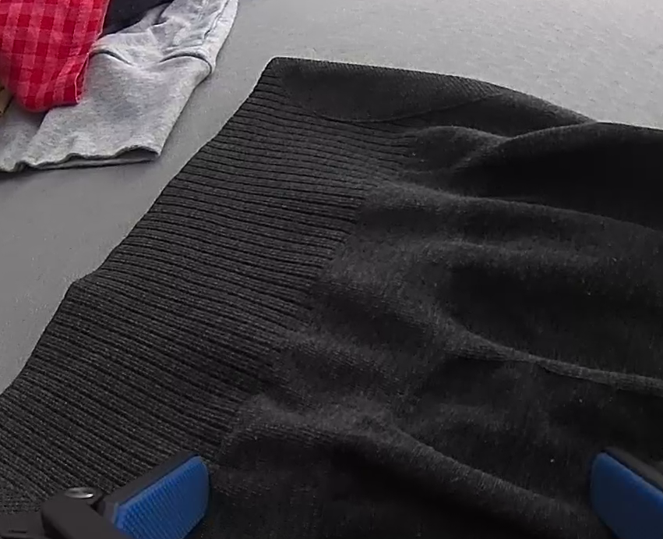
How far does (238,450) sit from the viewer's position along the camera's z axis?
0.496 ft

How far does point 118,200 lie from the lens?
0.248 metres

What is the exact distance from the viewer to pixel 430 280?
7.04 inches

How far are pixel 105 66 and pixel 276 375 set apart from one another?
23.1cm

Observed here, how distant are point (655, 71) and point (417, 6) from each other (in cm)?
15.8

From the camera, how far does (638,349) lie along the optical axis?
15.0 centimetres

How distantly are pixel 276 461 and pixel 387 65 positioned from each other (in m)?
0.225

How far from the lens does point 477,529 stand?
0.128m

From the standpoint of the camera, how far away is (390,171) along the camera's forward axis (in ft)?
0.717

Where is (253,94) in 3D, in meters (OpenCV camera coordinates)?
(-0.038, -0.084, 0.270)

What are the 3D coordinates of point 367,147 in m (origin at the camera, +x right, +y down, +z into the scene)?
(0.014, -0.049, 0.231)

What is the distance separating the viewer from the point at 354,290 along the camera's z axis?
7.09 inches

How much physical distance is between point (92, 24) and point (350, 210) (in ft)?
0.701

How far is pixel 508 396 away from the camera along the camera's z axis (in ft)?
0.491

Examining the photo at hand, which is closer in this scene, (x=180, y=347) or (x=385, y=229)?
(x=180, y=347)

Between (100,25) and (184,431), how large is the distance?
272mm

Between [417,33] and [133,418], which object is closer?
[133,418]

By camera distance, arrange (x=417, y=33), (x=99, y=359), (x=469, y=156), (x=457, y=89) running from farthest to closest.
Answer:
(x=417, y=33) > (x=457, y=89) > (x=469, y=156) > (x=99, y=359)

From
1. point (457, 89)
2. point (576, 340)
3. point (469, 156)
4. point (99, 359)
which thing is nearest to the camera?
point (576, 340)

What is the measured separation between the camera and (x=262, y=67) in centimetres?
31.5

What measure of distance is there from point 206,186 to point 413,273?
98 mm

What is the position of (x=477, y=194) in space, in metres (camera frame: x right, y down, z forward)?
(0.052, -0.027, 0.203)

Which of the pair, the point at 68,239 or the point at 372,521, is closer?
the point at 372,521
